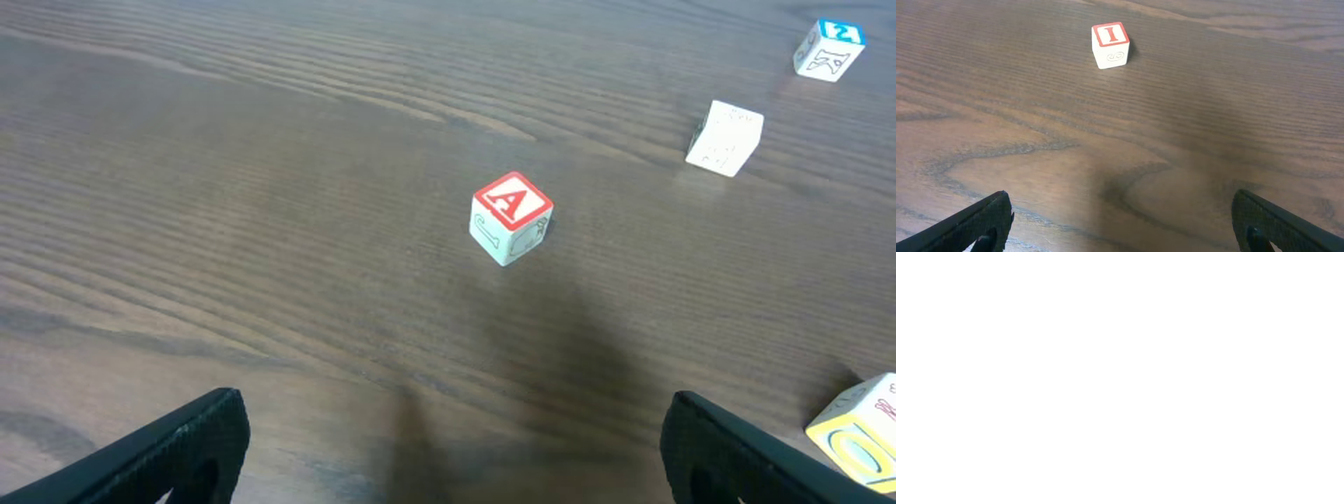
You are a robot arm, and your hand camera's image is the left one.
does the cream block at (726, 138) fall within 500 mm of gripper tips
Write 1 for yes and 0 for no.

1

